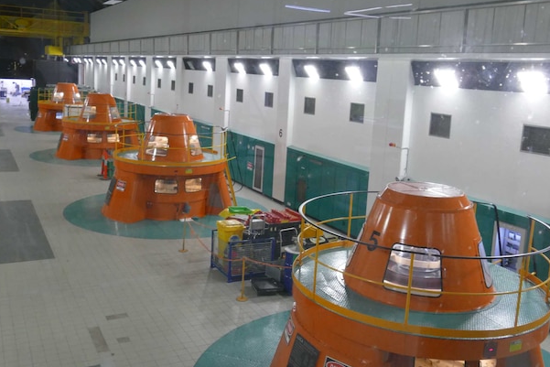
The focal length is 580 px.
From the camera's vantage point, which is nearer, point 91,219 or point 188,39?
point 91,219

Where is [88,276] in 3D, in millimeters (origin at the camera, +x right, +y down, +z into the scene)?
(-3347, 1669, 10411)

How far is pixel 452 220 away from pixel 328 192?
7.89 meters

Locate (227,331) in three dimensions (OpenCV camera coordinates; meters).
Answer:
(-0.69, 2.15, 8.47)

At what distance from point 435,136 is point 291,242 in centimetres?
361

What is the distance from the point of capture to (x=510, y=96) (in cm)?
979

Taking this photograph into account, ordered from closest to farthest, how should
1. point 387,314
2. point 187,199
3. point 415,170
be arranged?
point 387,314
point 415,170
point 187,199

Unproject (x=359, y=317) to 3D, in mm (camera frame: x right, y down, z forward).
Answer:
(818, 1296, 5643)

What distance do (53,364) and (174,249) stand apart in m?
4.89

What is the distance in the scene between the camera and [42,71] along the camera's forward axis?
149ft

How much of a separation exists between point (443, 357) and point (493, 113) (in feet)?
19.6

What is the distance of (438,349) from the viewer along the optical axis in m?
5.46

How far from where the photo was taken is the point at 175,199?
557 inches

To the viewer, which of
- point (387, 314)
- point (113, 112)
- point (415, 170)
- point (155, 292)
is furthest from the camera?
point (113, 112)

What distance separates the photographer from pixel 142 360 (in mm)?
7600

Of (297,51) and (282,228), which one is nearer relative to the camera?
(282,228)

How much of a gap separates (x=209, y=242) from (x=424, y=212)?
23.7 feet

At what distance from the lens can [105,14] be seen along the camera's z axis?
4008 cm

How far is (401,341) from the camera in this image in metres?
5.48

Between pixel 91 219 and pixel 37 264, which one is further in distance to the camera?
pixel 91 219

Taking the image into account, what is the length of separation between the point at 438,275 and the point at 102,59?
3838 centimetres

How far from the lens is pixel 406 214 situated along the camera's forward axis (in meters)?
6.22

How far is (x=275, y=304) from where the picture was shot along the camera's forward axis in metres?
9.52
